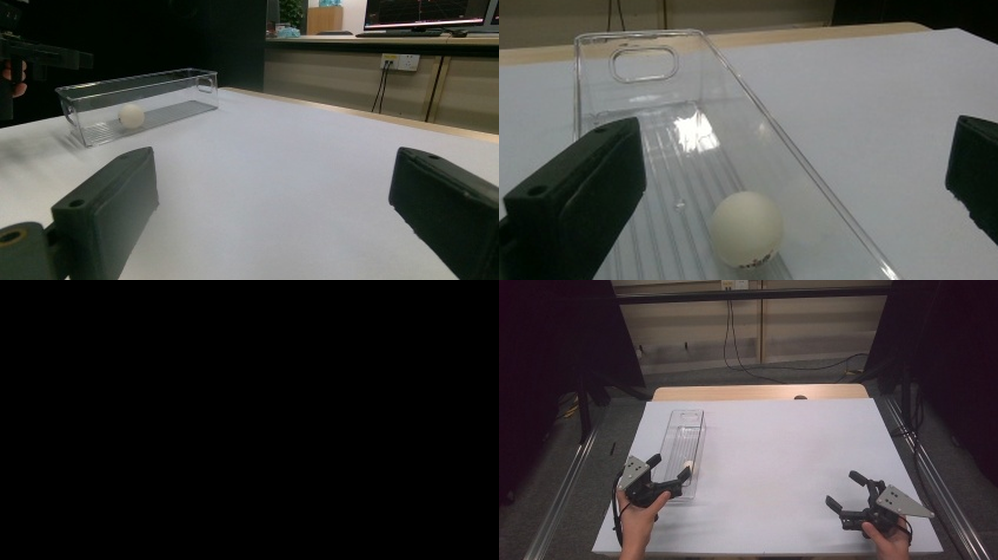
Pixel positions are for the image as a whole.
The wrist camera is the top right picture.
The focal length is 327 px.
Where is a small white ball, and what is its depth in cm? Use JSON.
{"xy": [745, 228], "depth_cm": 16.7}
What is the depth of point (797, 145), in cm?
28.4
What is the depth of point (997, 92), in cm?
42.1
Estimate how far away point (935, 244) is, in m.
0.21
